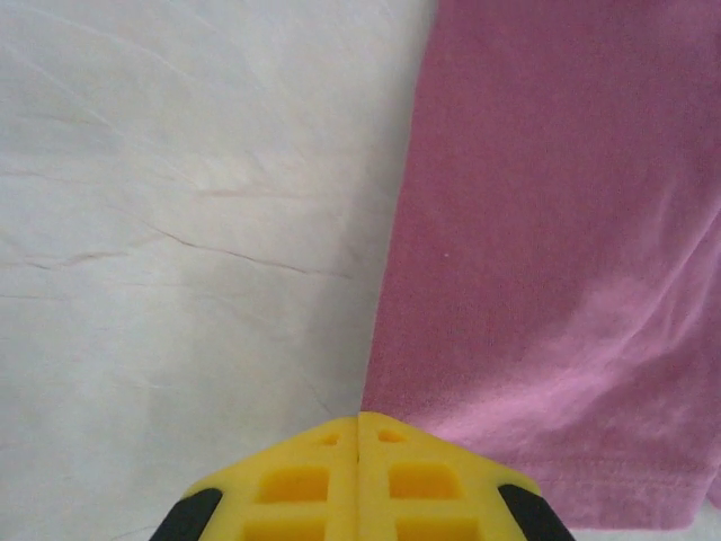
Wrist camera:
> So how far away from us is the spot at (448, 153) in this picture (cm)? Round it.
~15 cm.
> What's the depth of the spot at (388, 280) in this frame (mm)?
~147 mm.
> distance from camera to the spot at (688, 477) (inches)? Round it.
~7 in.
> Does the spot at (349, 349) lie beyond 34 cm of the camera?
No.
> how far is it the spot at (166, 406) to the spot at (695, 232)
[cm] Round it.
~20 cm.
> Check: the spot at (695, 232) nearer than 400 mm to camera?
Yes.
